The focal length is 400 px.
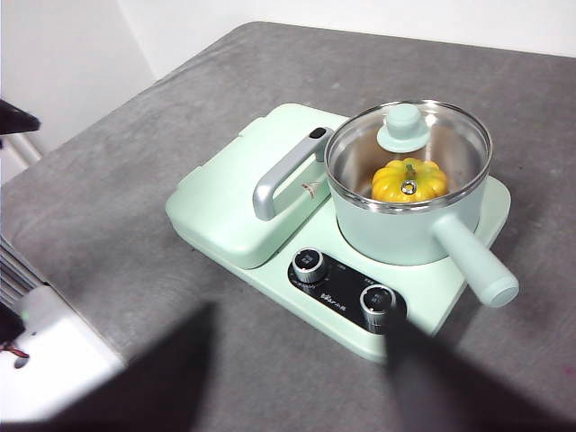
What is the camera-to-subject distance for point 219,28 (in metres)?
1.180

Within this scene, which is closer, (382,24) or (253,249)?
(253,249)

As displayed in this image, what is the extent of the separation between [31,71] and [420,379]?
1542 mm

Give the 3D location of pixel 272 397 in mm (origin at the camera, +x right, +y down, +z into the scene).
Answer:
(-23, 183, 409)

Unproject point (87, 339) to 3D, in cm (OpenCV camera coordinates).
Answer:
(-25.6, 15.5, 50.4)

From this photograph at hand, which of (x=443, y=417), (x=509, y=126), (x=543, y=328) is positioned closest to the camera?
(x=443, y=417)

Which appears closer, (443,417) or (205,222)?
(443,417)

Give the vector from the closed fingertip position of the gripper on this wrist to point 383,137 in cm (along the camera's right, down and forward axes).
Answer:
(8.3, -10.3, 26.3)

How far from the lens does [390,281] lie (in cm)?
40.5

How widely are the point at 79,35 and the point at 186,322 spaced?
48.43 inches

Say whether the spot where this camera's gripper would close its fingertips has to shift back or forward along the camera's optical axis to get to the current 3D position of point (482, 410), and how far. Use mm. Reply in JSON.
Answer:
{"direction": "back", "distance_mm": 56}

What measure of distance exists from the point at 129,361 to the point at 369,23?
2.578 feet

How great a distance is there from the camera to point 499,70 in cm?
68.6

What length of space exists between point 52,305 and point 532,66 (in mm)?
820

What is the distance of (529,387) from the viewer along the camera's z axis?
14.39 inches

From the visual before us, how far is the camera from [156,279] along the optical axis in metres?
0.546

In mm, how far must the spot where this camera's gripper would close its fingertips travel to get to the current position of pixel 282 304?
319

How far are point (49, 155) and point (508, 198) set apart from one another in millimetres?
829

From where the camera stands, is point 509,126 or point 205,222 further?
point 509,126

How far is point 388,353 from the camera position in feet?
0.303

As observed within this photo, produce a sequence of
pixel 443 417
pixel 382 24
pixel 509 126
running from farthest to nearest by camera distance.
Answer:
pixel 382 24 → pixel 509 126 → pixel 443 417

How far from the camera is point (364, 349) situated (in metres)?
0.364

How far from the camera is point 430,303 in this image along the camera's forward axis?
38.0cm

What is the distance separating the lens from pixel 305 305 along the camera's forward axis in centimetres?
40.7

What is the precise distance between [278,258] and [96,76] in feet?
4.211

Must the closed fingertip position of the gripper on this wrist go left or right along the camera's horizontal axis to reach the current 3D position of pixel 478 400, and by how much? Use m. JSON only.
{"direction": "right", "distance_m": 0.031}

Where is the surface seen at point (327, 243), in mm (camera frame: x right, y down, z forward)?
(36, 32, 454)
